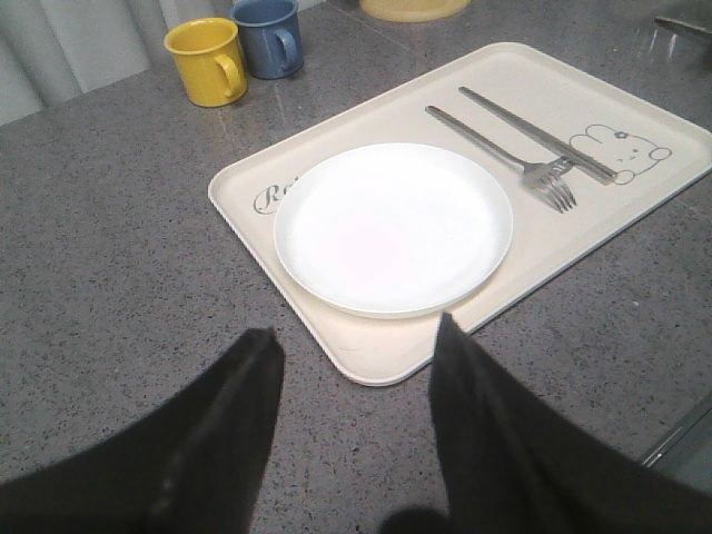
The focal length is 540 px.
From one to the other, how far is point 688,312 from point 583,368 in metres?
0.09

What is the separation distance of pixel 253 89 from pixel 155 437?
579 mm

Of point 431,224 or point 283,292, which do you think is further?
point 431,224

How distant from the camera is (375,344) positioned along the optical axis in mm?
367

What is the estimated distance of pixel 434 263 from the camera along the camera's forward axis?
40.5 cm

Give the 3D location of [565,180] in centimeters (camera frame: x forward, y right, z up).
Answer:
(45.8, 17.5, 5.1)

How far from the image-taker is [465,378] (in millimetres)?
102

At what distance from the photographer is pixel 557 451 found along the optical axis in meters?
0.07

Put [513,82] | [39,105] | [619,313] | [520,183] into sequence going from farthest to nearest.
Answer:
[39,105] → [513,82] → [520,183] → [619,313]

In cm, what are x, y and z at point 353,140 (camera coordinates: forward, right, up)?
(52.5, -0.4, 9.8)

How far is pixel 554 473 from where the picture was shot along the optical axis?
0.07 metres

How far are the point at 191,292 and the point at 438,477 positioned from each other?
0.23 metres

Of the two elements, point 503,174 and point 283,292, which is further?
point 503,174

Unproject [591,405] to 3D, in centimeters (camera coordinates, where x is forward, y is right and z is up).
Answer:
(32.7, 13.9, -9.7)

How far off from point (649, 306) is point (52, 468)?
382 millimetres

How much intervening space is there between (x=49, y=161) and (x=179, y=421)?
0.57 metres

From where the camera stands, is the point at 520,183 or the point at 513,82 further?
the point at 513,82

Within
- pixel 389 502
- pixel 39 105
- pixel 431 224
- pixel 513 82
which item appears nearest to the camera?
pixel 389 502

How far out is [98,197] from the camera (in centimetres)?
50.9

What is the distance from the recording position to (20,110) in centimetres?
62.3

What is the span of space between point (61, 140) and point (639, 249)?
0.56m

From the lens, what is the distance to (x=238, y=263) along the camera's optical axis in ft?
1.42

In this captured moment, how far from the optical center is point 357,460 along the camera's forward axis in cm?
31.8
